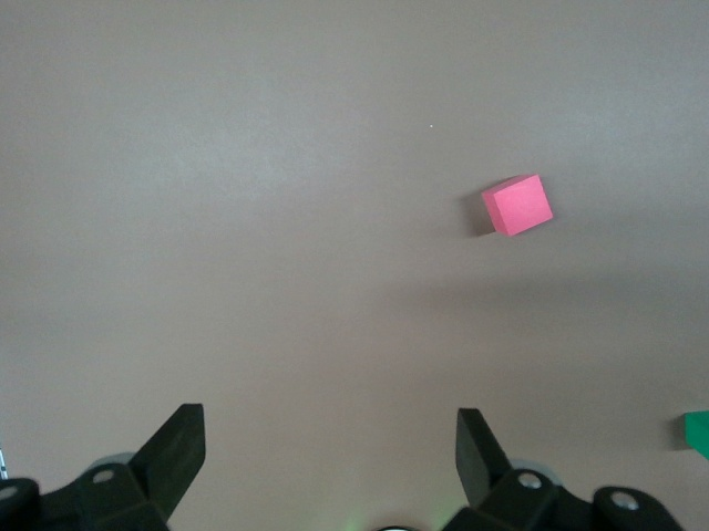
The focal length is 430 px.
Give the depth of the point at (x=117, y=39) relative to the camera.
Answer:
about 57.3 cm
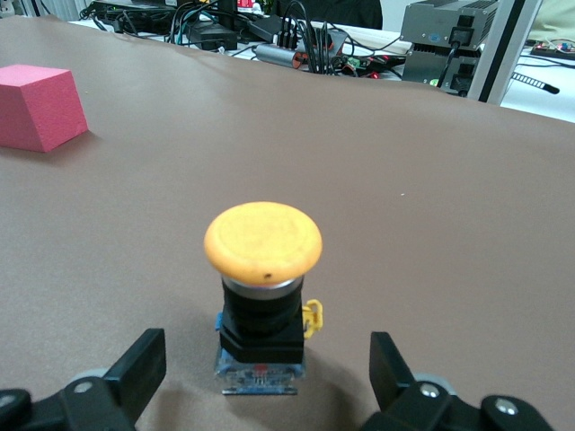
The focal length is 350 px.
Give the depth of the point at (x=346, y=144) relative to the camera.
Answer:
about 36.3 cm
